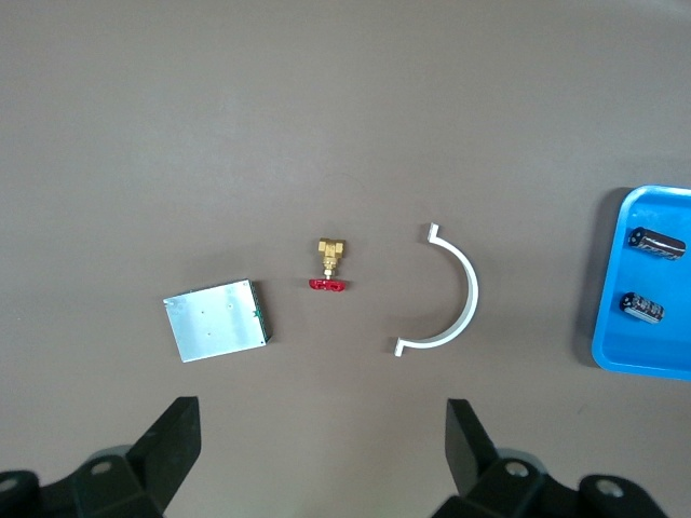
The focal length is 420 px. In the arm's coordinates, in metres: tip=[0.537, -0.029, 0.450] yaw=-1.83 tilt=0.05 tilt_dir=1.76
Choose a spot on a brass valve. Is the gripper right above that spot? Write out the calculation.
Brass valve: at (327, 263)
Going straight down, the gripper lands at: (356, 271)
Gap right in the picture ≈ -0.039 m
Gap up in the picture ≈ 0.015 m
Picture right, in the arm's axes = (cos(yaw), sin(yaw)) = (cos(-1.83), sin(-1.83)) = (-0.256, -0.967)
Picture up, in the arm's axes = (-sin(yaw), cos(yaw)) = (0.967, -0.256)
Move = gap right · picture right + gap up · picture up = -0.039 · (-0.256, -0.967) + 0.015 · (0.967, -0.256) = (0.024, 0.034) m
Goal = tip + move = (0.537, -0.029) + (0.024, 0.034) = (0.561, 0.005) m
Distance to move = √(0.024² + 0.034²) = 0.042 m
Lined up (within 0.02 m)? 0.042 ≥ 0.02, so no
